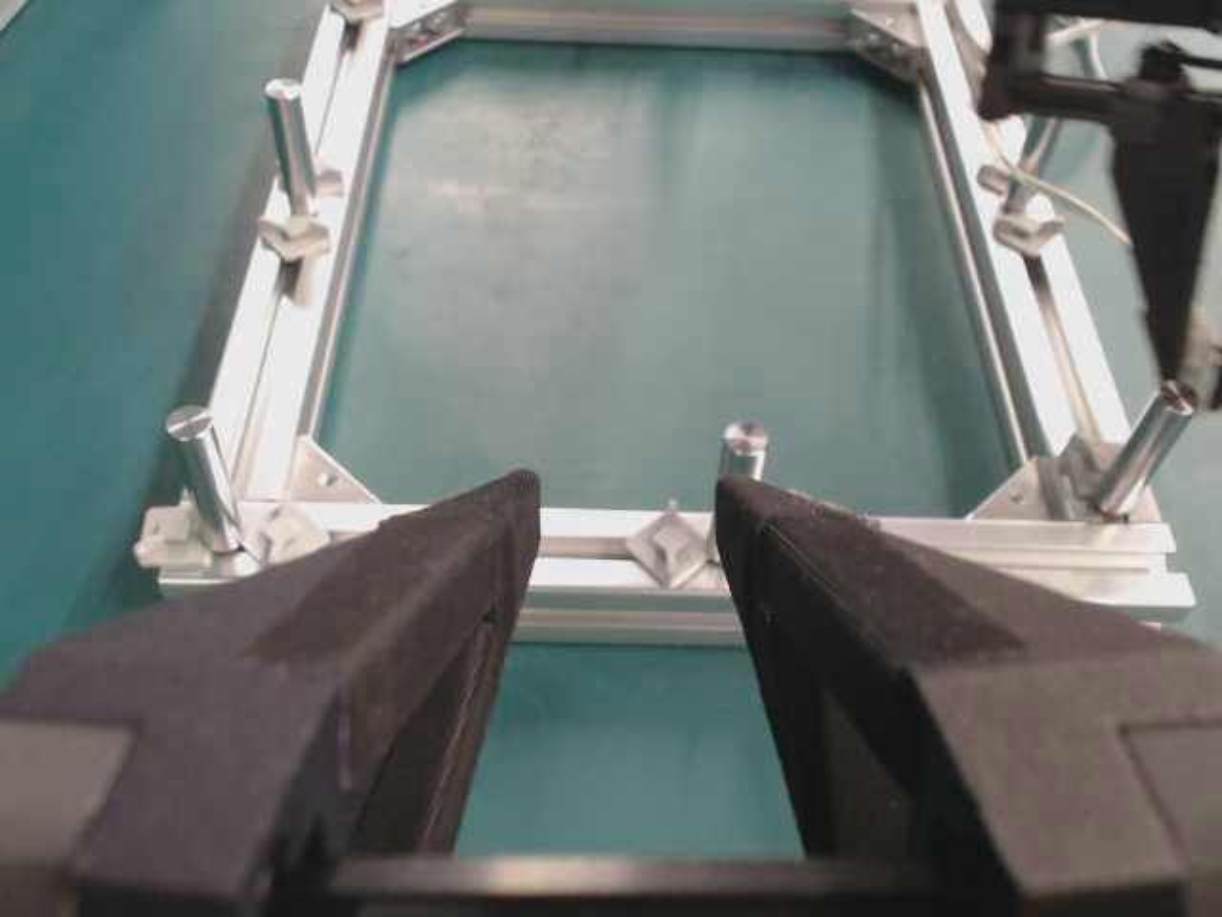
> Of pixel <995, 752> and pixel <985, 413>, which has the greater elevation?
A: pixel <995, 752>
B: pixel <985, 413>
A
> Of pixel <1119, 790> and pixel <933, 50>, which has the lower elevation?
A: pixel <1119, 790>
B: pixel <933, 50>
B
